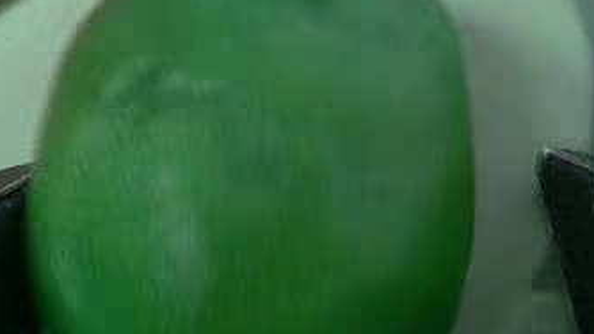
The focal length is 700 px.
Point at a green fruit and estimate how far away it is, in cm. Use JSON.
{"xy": [253, 190], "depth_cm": 7.0}
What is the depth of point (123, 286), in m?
0.070
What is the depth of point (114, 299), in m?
0.070
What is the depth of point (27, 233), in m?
0.080
